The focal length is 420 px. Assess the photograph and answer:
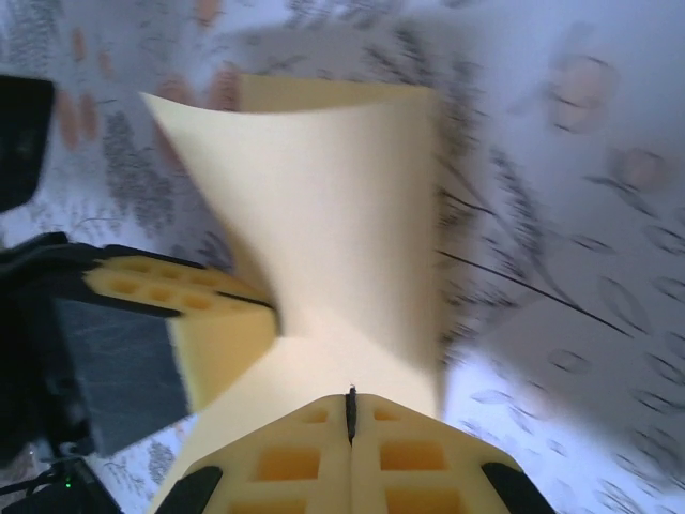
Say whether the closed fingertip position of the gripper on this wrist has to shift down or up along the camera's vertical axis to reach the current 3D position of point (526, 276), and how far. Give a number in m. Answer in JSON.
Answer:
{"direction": "up", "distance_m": 0.031}

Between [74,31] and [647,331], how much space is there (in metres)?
0.306

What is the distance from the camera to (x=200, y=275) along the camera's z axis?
0.162 meters

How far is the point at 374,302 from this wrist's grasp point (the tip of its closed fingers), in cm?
3.9

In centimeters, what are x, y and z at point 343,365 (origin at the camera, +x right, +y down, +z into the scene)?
(-0.1, 3.6, 13.9)

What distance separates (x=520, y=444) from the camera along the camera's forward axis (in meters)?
0.102

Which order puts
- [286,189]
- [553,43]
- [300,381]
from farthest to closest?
[300,381], [286,189], [553,43]

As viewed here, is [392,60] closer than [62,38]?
Yes

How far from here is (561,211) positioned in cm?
8.6

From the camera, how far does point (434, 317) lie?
112 millimetres

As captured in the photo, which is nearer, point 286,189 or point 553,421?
point 553,421

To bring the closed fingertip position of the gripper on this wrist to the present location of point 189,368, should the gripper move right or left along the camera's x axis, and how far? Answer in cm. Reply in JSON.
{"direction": "left", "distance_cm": 5.0}

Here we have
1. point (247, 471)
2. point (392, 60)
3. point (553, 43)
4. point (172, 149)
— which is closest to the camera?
point (247, 471)

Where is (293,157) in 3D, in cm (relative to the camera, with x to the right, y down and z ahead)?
(-1.6, -2.9, 12.5)

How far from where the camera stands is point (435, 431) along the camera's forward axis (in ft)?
0.236

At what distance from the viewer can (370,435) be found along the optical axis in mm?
71

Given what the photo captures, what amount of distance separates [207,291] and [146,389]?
3.7cm

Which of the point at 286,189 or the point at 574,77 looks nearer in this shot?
the point at 574,77

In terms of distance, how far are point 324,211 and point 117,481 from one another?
0.366 meters

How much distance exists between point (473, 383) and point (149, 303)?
0.099m

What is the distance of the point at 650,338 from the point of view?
80 mm

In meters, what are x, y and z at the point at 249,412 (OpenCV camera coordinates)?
(-0.042, 0.069, 0.185)

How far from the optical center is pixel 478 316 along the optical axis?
0.338 ft

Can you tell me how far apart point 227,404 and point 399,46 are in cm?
16.9

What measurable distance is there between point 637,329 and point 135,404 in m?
0.138

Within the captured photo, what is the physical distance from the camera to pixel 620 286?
0.082 m

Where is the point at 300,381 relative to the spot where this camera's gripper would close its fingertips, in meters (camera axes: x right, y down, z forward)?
(-0.018, 0.011, 0.063)
